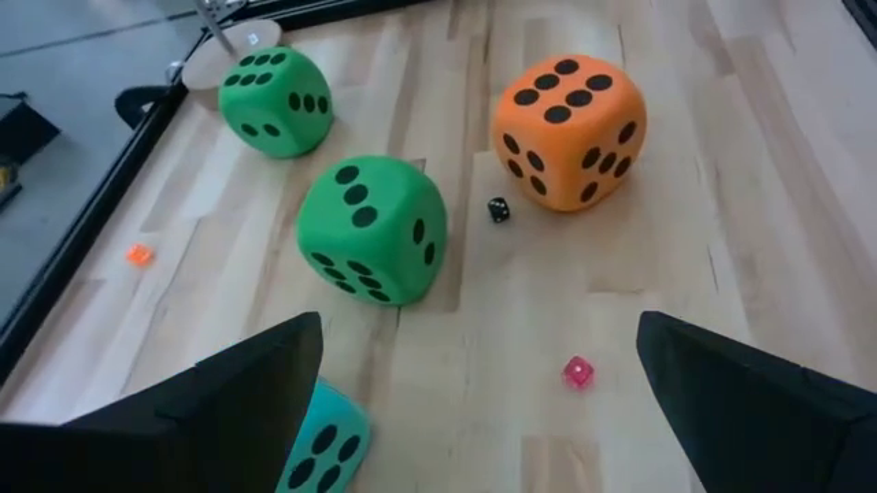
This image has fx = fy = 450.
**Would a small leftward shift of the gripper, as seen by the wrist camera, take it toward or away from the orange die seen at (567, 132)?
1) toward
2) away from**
2

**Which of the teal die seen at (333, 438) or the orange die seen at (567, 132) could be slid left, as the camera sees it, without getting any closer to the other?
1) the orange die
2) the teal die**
2

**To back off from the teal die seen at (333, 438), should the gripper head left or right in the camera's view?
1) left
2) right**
2

